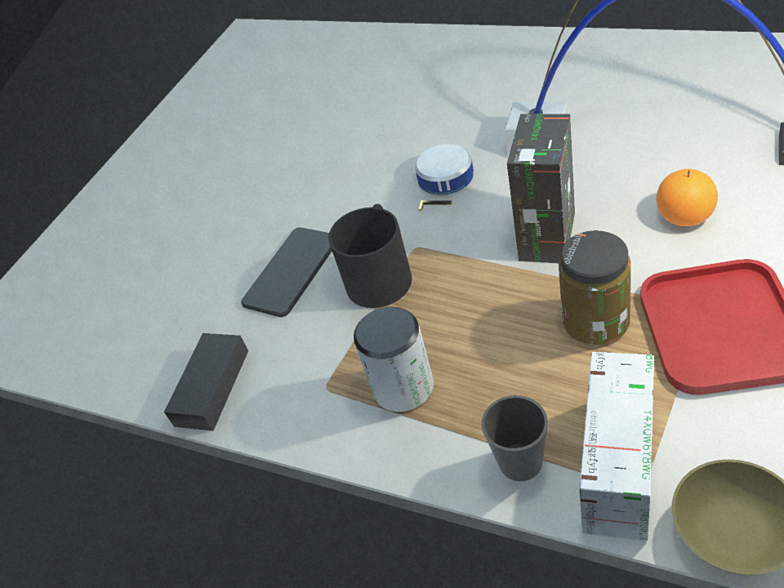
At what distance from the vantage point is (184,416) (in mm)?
990

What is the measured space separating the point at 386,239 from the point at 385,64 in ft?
1.687

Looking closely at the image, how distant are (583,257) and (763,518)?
317mm

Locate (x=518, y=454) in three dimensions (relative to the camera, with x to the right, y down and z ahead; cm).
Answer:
(12.5, 15.9, 81.8)

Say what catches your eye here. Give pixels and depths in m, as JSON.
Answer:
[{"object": "mug", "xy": [376, 269], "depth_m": 1.034}, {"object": "bowl", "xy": [732, 515], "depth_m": 0.800}]

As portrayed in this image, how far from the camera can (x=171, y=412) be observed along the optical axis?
993 mm

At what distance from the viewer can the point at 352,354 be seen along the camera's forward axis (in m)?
1.038

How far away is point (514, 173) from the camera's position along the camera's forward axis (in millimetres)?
982

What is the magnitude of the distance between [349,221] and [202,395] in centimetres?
29.2

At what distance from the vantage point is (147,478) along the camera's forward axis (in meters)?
2.105

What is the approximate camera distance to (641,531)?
790 mm

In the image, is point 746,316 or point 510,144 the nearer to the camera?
point 746,316

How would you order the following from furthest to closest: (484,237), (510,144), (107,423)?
(510,144), (484,237), (107,423)

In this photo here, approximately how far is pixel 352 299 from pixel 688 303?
42.2 centimetres

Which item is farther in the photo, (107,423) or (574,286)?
(107,423)

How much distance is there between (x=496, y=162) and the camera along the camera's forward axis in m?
1.242

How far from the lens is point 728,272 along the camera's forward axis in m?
1.005

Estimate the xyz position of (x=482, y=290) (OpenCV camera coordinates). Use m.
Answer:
(0.117, -0.005, 1.069)
